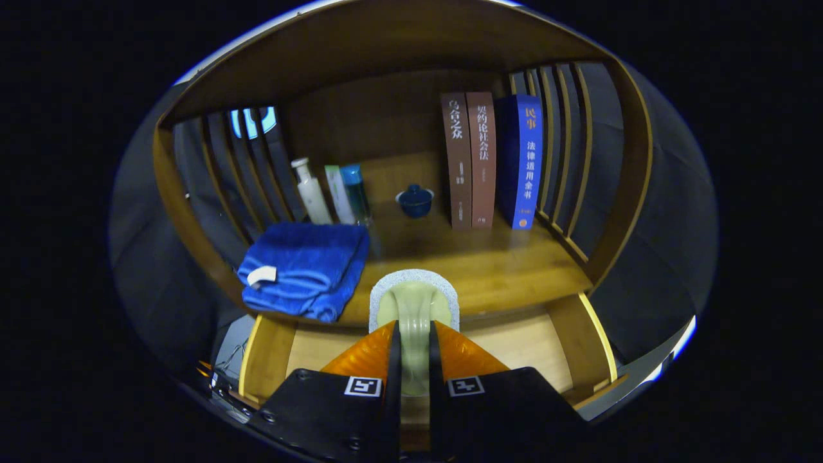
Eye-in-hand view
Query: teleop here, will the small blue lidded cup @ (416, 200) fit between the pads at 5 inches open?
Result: yes
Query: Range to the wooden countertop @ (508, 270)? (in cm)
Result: approximately 29.1 centimeters
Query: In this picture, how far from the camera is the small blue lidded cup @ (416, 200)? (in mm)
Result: approximately 413 millimeters
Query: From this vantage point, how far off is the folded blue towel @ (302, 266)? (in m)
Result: approximately 0.257 meters
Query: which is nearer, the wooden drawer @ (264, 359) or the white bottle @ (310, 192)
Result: the wooden drawer
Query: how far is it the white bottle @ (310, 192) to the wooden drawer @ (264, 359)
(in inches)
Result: approximately 15.3 inches
